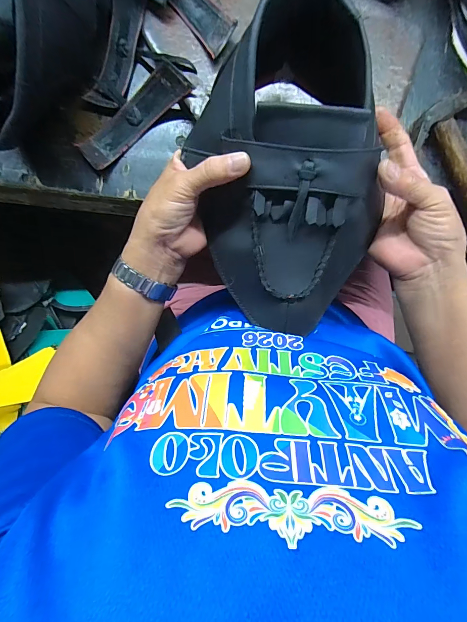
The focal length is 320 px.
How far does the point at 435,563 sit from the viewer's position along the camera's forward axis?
0.444ft

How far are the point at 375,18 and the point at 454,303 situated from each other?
0.29m

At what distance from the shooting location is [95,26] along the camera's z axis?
0.967 feet

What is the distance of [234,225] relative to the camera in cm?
28.2

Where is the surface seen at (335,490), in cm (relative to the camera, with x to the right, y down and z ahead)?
(5.2, 9.1, 16.3)

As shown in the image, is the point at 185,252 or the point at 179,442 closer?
the point at 179,442

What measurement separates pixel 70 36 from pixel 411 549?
0.43 m

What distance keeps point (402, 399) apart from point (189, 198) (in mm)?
217

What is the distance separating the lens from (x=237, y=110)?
0.24 meters

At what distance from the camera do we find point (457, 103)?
0.33 metres

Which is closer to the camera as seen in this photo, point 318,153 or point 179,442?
point 179,442

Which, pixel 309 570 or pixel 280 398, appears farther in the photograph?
pixel 280 398

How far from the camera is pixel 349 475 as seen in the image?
17.0 centimetres

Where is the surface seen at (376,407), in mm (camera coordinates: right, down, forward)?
(91, 62, 205)

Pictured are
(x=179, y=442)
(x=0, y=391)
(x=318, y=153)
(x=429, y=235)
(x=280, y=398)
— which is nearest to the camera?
(x=179, y=442)

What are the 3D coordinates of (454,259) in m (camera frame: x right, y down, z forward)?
(0.185, -0.043, 0.270)

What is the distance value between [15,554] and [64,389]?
0.588ft

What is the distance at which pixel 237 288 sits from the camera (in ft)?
1.00

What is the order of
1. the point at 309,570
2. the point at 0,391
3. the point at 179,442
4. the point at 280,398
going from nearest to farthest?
the point at 309,570, the point at 179,442, the point at 280,398, the point at 0,391

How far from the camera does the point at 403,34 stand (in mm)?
324

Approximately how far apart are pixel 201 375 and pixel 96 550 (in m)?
0.11

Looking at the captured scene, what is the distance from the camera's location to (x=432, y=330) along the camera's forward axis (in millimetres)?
295

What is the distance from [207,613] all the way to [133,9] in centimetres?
46.3
